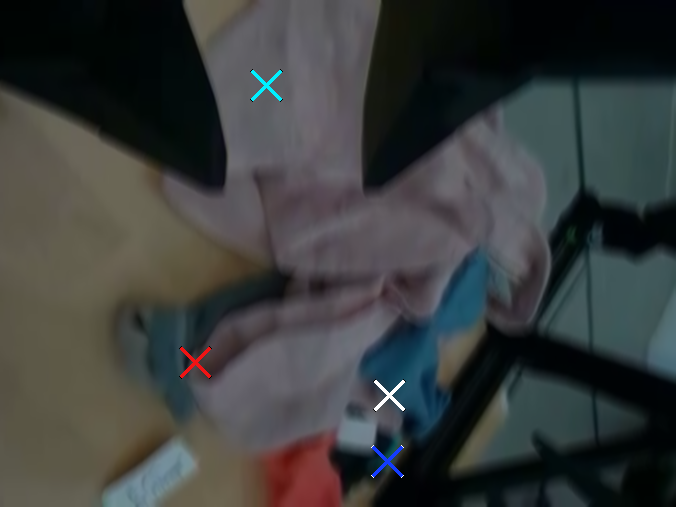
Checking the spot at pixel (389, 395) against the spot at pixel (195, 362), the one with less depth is the spot at pixel (195, 362).
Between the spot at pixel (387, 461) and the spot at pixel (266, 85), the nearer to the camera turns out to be the spot at pixel (266, 85).
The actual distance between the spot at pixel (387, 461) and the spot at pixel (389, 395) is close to 5 in.
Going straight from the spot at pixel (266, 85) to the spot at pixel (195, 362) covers 6 in.
